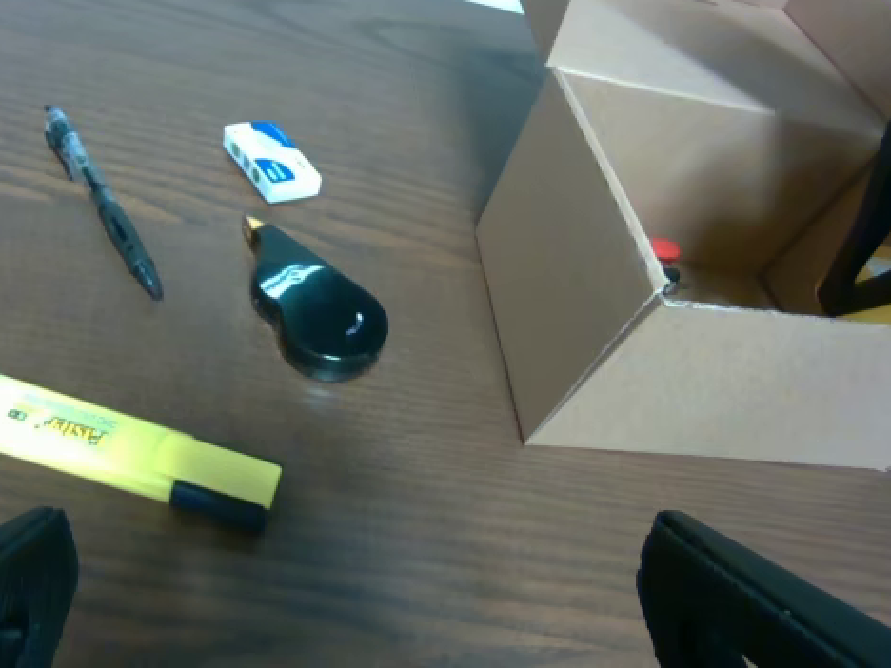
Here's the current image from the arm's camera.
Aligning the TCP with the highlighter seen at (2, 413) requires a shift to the left.
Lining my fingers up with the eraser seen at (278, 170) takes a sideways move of 3.8 cm to the left.
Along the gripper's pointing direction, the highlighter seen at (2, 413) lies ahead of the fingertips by 10.1 cm.
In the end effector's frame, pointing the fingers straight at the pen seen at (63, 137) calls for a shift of 14.5 cm to the left and 2.2 cm up.
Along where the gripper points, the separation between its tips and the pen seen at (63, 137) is 24.6 cm.
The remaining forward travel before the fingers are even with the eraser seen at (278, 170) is 24.7 cm.
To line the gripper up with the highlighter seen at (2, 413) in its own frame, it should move 11.7 cm to the left and 4.5 cm down.
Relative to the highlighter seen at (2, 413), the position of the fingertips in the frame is lower.
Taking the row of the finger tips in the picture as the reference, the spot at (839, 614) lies below it.
